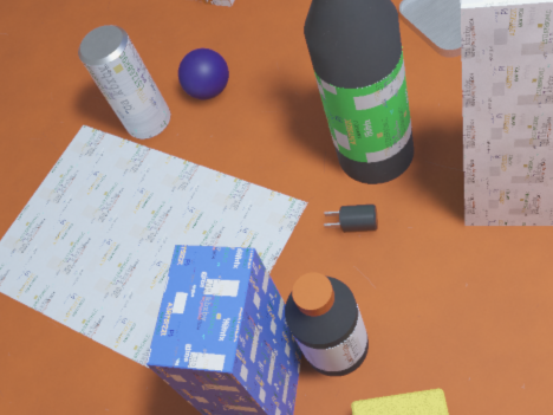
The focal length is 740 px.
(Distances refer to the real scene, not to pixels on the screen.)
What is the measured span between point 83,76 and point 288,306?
462 millimetres

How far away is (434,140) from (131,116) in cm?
31.5

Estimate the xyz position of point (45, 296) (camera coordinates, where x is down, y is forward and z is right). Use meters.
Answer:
(0.090, 0.746, -0.235)

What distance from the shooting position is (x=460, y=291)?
2.144 ft

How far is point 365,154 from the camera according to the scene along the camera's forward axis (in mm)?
681

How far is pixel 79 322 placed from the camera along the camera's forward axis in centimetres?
72.2

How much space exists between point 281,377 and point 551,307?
0.769 feet

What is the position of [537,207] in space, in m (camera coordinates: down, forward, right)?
(0.000, 0.639, 0.223)

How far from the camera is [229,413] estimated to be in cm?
57.0

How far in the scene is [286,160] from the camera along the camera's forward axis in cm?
76.4

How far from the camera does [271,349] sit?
0.558 meters

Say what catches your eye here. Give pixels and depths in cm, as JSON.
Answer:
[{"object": "bottle", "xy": [326, 324], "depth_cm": 56.3}, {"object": "charger", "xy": [355, 218], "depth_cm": 68.5}]

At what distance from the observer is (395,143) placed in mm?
678

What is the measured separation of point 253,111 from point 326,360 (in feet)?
1.025

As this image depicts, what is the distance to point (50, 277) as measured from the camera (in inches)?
29.76
